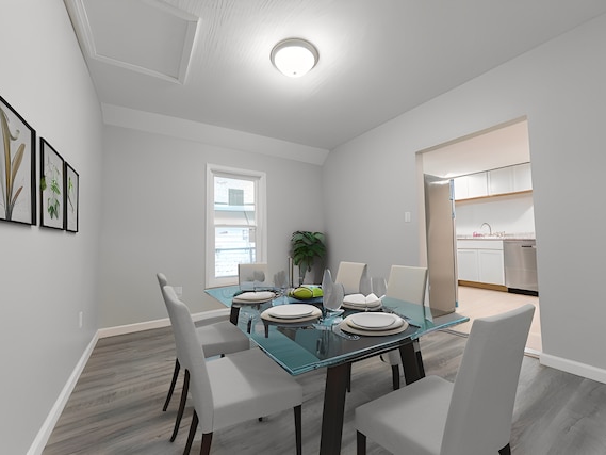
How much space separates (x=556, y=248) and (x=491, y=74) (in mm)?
1739

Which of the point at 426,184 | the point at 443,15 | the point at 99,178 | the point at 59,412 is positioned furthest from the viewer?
the point at 426,184

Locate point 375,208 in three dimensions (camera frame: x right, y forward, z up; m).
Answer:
(1.04, 3.98, 0.28)

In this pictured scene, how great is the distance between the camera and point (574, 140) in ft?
7.18

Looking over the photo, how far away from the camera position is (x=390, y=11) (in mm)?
1980

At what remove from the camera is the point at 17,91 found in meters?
1.20

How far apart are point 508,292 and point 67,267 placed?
6.45 metres

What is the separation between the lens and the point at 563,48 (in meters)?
2.25

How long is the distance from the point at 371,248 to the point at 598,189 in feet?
7.83

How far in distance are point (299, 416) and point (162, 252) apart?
298 cm

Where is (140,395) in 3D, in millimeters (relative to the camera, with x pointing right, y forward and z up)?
(-1140, 1934, -1178)

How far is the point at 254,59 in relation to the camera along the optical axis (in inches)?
96.8

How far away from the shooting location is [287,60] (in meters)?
2.33

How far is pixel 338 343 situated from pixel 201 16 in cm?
234

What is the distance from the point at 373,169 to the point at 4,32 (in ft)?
12.1

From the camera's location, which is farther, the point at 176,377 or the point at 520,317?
the point at 176,377

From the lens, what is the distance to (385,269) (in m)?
3.81

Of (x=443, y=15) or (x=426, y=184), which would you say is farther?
(x=426, y=184)

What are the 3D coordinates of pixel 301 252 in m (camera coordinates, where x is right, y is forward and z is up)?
(-0.02, 4.52, -0.40)

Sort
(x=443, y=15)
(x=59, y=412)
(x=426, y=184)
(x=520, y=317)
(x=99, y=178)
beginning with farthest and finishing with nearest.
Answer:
(x=426, y=184), (x=99, y=178), (x=443, y=15), (x=59, y=412), (x=520, y=317)

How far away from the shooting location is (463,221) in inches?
252

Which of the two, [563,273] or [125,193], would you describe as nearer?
[563,273]

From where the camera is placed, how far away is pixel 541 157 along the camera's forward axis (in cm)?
236
